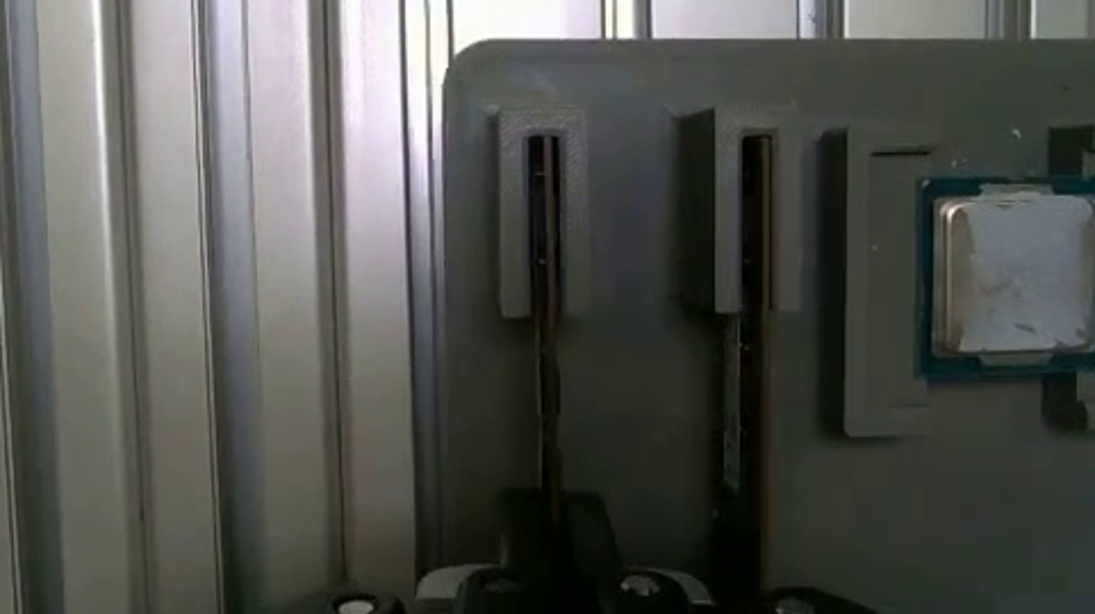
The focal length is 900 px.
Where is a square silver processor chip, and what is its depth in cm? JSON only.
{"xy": [1016, 249], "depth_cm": 16.2}
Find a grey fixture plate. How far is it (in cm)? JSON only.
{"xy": [1025, 517], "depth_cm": 17.8}
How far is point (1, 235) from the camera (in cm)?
17.2
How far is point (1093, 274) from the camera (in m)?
0.164
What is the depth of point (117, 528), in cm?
17.6
